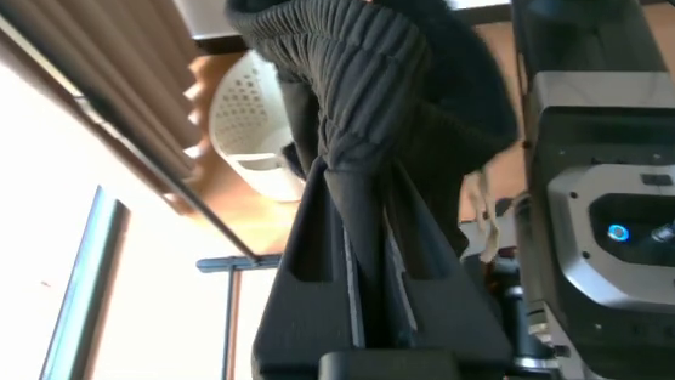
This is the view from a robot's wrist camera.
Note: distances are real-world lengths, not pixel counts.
Straight-line distance, the spot at (590, 9) to the spot at (597, 255)? Roughly is fine. Answer in a sentence.
In the real scene, the spot at (590, 9) and the spot at (597, 255) are separated by 309 millimetres, point to point.

Say how far the spot at (226, 192) is from the spot at (109, 32). Roughly is fine. Answer in a sentence.
The distance from the spot at (226, 192) to the spot at (109, 32) is 630 millimetres.

is the spot at (109, 32) nearer to camera compared to the spot at (226, 192)
yes

For this photo, is the spot at (197, 177) or the spot at (535, 107) closer to the camera? Answer in a sentence.
In the depth comparison of the spot at (197, 177) and the spot at (535, 107), the closer one is the spot at (535, 107).

Find the distance between the spot at (590, 9) and the camera. Roughly is fine. Answer in a sentence.
The range from the camera to the spot at (590, 9) is 477 millimetres.

